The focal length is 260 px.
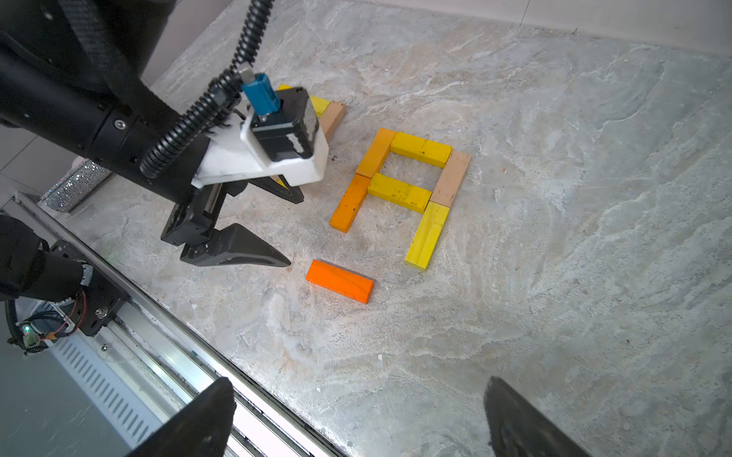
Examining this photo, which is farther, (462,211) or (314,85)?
(314,85)

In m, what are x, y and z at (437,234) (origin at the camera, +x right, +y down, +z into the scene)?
(0.110, -0.010, 0.340)

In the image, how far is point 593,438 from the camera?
0.253m

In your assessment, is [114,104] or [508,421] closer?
[508,421]

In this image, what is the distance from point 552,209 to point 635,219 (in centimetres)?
9.1

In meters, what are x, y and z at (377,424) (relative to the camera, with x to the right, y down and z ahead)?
(0.026, 0.189, 0.286)

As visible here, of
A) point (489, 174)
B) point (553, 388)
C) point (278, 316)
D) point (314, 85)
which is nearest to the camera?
point (553, 388)

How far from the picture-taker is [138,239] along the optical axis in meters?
0.433

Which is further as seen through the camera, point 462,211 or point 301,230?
point 301,230

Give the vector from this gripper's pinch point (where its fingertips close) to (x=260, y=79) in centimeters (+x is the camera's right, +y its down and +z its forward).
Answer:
(-5.3, -13.6, 4.8)

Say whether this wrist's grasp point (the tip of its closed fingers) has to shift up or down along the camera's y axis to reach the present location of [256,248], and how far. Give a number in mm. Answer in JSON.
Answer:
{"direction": "up", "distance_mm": 46}

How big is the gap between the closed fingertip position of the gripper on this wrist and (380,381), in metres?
0.230

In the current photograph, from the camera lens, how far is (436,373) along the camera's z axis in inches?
11.53

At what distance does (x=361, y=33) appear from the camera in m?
0.544

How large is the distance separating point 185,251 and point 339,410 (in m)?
0.229

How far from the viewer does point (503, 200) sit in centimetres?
35.6

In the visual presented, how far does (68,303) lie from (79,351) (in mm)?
70

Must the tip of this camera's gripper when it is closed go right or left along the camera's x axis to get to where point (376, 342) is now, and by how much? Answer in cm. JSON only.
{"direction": "right", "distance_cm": 2.5}

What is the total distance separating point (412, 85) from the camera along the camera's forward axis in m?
0.465

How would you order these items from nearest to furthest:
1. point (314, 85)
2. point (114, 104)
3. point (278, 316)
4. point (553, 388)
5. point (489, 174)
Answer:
point (114, 104) → point (553, 388) → point (278, 316) → point (489, 174) → point (314, 85)

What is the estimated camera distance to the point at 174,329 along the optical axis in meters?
0.362

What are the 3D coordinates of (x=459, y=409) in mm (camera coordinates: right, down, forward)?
(114, 169, 278)

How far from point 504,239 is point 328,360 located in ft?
0.883

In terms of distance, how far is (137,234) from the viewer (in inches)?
17.23

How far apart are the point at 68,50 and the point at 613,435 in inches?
19.30

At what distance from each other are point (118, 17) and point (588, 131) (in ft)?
1.718

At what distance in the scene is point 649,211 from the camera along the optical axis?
0.321 meters
